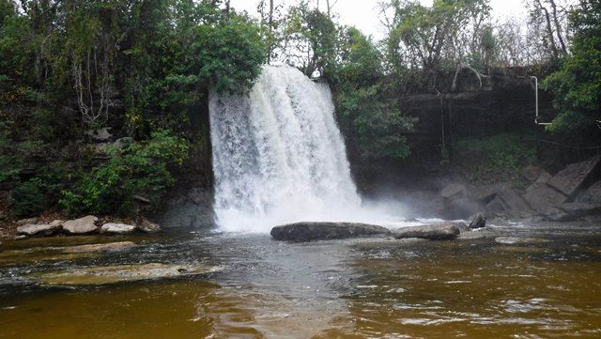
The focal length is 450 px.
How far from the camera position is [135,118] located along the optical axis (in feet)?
58.3

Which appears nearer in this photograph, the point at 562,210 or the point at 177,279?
the point at 177,279

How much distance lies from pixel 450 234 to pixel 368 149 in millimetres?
11278

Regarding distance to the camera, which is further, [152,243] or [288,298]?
[152,243]

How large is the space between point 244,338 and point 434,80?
66.5ft

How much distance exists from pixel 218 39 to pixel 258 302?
1474cm

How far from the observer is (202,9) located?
19922 mm

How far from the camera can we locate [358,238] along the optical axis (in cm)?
1180

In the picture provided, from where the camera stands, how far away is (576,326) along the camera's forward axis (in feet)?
14.0

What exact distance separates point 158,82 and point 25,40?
5.11 m

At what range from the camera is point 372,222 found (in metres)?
16.8

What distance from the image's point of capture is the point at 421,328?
4328 millimetres

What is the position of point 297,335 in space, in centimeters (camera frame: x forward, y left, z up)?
(422, 3, -154)

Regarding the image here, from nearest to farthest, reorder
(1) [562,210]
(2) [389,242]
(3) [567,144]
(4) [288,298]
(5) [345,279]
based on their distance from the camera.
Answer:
(4) [288,298] → (5) [345,279] → (2) [389,242] → (1) [562,210] → (3) [567,144]

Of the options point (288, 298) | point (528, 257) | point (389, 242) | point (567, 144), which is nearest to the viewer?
point (288, 298)

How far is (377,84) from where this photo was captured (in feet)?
71.3

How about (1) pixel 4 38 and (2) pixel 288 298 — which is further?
(1) pixel 4 38

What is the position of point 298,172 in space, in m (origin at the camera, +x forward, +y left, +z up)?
(18.55, 0.10, -0.11)

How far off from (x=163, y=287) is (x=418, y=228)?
708 cm

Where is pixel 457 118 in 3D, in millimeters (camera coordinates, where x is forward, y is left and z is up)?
(23250, -8043, 2593)

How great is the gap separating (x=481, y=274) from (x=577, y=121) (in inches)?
558

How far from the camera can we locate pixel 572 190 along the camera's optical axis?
59.1 feet

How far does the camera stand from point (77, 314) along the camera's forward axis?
504 cm
